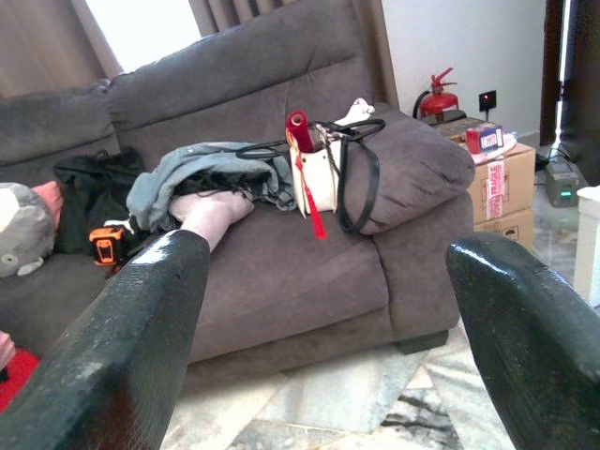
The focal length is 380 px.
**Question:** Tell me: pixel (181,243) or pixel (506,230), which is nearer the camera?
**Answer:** pixel (181,243)

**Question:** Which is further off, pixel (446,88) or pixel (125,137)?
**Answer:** pixel (446,88)

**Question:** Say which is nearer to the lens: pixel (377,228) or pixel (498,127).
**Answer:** pixel (377,228)

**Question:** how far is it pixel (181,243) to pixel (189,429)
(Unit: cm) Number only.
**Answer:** 111.7

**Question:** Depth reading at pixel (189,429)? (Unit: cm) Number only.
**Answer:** 102.0

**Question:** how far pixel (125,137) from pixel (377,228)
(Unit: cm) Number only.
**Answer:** 90.2

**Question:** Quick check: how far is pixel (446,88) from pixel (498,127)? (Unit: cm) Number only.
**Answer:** 68.5

